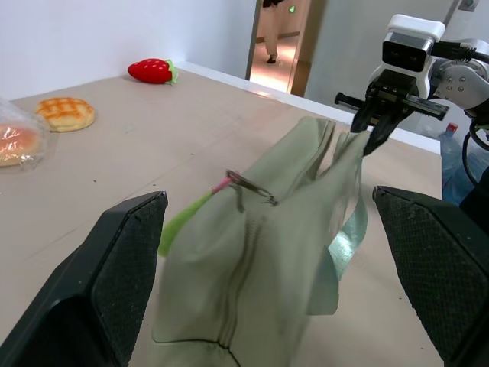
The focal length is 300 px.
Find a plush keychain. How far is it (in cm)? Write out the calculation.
Location: (150, 70)
Edges: (127, 69), (176, 71)
Apparent span = √((176 - 127)² + (71 - 69)²) = 49 px
Real span ≈ 11.7 cm
Distance from the camera = focal length · real span / apparent span = 300 · 11.7 / 49 = 71.6 cm
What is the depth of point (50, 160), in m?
0.429
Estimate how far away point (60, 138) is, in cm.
47.8
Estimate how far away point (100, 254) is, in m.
0.063
